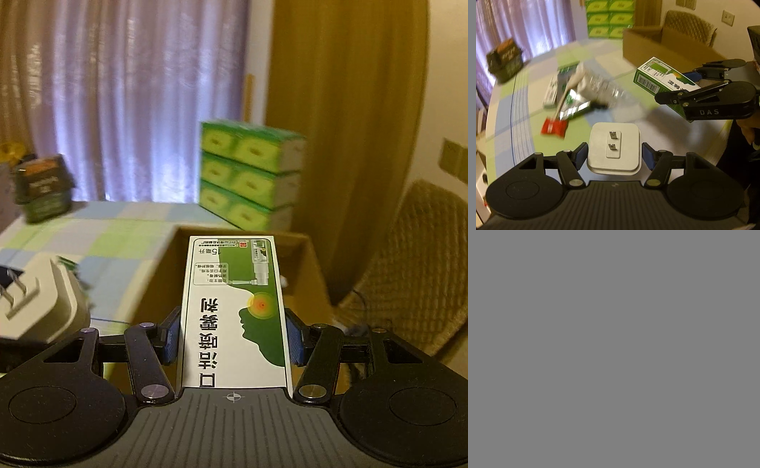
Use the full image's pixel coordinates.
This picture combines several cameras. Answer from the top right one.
**Depth estimate for the flat green packet @ column 571, row 106, please. Answer in a sentence.**
From the viewpoint of this photo, the flat green packet @ column 571, row 106 is 12.4 inches away.

**Depth estimate for the white plug adapter @ column 614, row 146, please. Answer in a sentence.**
From the viewpoint of this photo, the white plug adapter @ column 614, row 146 is 5.2 inches away.

**Depth estimate for the cardboard box @ column 653, row 42, please. Answer in a sentence.**
From the viewpoint of this photo, the cardboard box @ column 653, row 42 is 12.4 inches away.

